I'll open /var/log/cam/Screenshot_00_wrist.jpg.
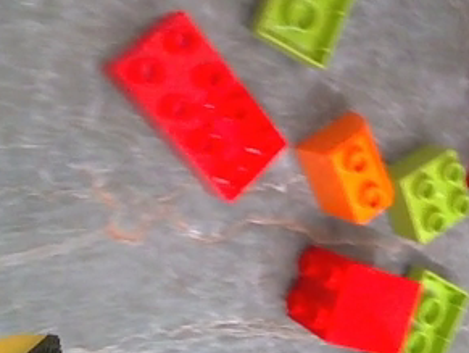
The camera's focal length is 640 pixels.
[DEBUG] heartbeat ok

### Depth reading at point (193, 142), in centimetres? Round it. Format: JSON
{"result_cm": 22}

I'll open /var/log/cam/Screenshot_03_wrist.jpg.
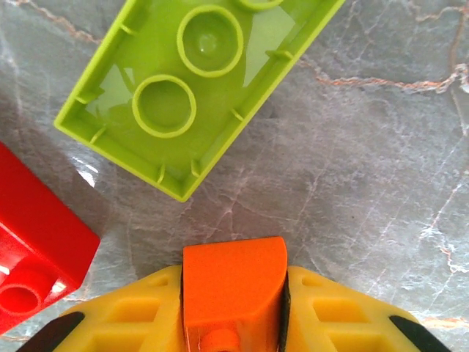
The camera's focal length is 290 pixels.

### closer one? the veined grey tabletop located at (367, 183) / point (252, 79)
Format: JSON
{"result": "point (252, 79)"}

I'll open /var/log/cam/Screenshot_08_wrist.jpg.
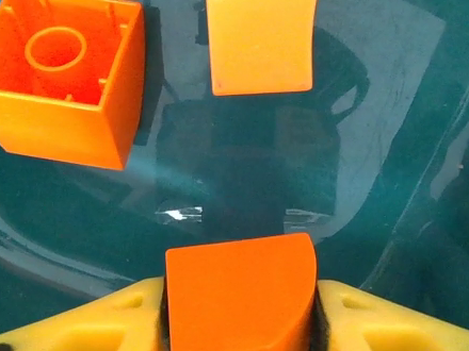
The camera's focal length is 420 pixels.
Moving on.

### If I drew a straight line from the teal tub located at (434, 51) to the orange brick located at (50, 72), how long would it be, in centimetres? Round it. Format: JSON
{"result_cm": 9}

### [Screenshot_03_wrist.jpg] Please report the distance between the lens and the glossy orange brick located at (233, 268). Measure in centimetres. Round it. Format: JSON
{"result_cm": 8}

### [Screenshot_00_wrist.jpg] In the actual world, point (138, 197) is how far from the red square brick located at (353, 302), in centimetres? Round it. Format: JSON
{"result_cm": 9}

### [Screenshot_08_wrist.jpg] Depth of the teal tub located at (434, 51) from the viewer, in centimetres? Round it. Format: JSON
{"result_cm": 11}

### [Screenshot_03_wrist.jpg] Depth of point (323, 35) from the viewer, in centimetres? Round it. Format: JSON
{"result_cm": 7}

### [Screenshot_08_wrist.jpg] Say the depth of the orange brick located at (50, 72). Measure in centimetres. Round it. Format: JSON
{"result_cm": 9}

